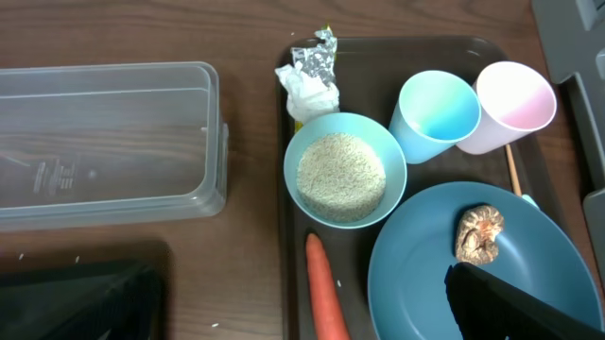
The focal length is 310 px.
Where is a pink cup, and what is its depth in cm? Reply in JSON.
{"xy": [515, 93], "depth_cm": 31.5}
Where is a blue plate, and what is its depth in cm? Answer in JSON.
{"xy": [539, 263], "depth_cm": 29.7}
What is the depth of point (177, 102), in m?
0.323
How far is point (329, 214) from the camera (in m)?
0.321
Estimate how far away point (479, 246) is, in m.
0.302
